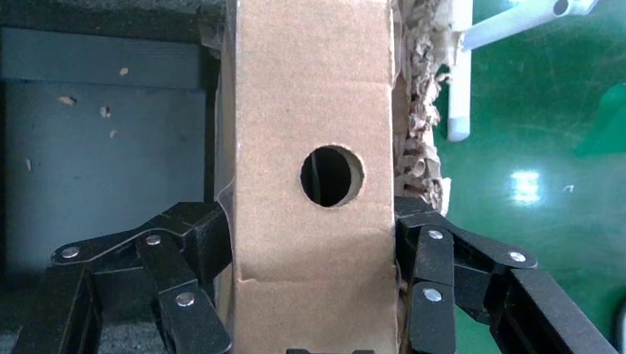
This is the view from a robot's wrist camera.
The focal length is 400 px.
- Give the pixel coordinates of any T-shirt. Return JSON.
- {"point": null}
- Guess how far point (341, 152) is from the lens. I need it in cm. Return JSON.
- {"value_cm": 12.6}
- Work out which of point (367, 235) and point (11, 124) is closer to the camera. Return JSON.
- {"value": "point (367, 235)"}
